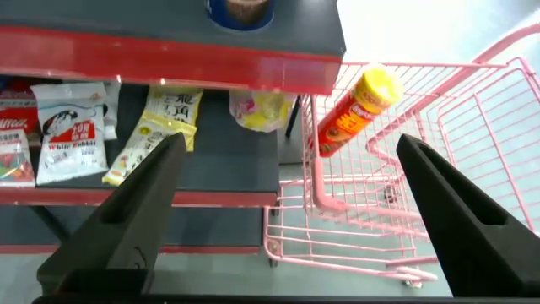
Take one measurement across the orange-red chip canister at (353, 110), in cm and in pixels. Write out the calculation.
Real size ≈ 6.1 cm
Opposite edges: (343, 97), (366, 125)
Size in pixels = √((366 − 343)² + (125 − 97)²) = 36 px
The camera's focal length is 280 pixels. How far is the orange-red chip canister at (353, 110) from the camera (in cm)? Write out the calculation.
Distance = focal length × real size ÷ size in pixels = 280 × 6.1 ÷ 36 = 47.4 cm
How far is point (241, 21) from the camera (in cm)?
24.0
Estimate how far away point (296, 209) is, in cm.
109.7
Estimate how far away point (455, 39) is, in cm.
184.0
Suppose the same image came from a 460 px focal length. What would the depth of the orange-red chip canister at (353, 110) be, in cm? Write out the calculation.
Distance = focal length × real size ÷ size in pixels = 460 × 6.1 ÷ 36 = 77.9 cm
